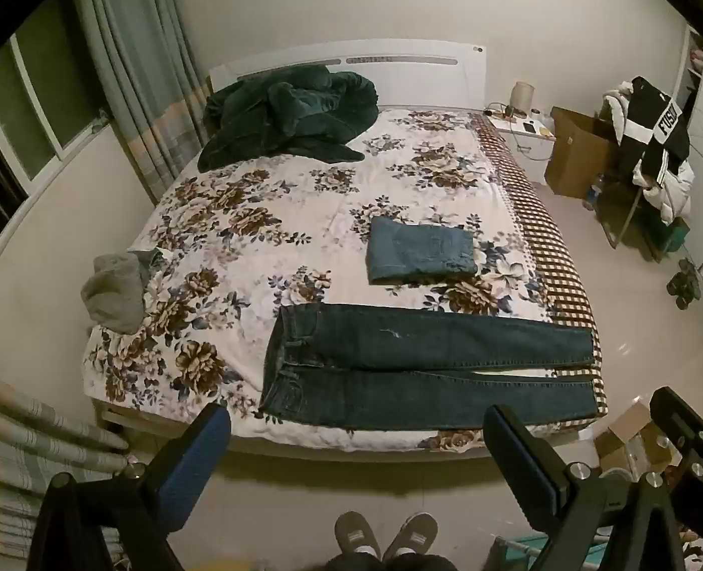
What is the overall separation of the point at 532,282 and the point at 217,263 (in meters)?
0.983

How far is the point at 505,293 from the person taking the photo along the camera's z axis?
773 mm

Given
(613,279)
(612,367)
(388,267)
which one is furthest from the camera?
(613,279)

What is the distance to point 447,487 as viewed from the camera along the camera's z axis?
858mm

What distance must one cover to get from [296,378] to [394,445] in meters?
0.285

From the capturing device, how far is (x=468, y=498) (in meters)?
0.819

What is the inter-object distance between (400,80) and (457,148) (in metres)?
0.752

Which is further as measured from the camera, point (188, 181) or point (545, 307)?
point (188, 181)

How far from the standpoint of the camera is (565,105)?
5.185 ft

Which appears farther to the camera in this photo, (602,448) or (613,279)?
(613,279)

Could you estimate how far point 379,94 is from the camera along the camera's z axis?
5.559 ft

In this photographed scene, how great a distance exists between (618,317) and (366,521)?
1.637m

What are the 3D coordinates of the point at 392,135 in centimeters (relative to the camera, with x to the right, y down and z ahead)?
(19.9, -76.4, 141.2)

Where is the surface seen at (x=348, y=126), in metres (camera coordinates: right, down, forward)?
(-0.018, -0.786, 1.371)

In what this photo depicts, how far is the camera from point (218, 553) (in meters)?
0.728

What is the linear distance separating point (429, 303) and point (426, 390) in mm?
230

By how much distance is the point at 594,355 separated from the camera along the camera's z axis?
2.129ft

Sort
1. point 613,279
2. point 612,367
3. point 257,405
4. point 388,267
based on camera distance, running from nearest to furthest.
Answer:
1. point 257,405
2. point 388,267
3. point 612,367
4. point 613,279

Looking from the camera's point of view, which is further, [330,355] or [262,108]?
[262,108]

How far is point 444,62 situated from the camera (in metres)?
1.492

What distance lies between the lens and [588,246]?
1.542 m

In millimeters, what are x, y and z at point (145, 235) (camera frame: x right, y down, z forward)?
(-880, -237, 1089)

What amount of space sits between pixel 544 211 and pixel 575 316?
0.458 metres
